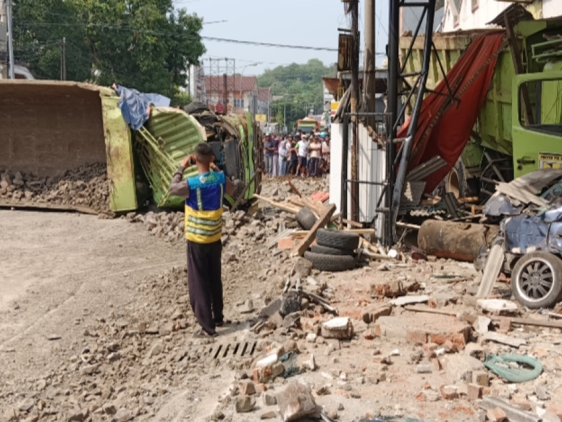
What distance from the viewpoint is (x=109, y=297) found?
8.50 metres

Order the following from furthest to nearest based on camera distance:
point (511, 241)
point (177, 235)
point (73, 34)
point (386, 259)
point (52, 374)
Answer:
point (73, 34) → point (177, 235) → point (386, 259) → point (511, 241) → point (52, 374)

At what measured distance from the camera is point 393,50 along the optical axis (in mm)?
11212

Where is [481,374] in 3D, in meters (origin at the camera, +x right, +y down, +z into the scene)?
(1.45, 1.18, 5.40)

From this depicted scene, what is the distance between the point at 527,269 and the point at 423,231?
306cm

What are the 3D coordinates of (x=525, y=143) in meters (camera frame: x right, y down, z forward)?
(3.50, -0.96, 10.71)

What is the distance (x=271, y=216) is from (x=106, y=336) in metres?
7.43

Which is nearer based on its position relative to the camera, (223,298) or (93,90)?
(223,298)

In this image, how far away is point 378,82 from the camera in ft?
69.7

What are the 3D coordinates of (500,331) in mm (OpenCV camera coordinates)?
(1950, 1071, 6647)

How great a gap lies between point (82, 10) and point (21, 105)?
88.4 ft

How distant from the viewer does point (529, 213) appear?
27.3ft

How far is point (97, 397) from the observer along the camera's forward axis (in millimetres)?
5493

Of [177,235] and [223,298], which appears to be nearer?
[223,298]

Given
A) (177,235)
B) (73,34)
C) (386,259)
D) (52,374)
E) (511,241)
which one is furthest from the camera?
(73,34)

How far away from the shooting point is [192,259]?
6973mm

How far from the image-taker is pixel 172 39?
41012 mm

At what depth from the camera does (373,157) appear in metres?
11.4

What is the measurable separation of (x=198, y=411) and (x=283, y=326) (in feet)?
6.26

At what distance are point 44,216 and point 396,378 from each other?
9.84 m

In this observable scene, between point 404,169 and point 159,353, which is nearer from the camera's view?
point 159,353

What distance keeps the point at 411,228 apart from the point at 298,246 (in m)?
2.04

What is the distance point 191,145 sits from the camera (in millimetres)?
13641
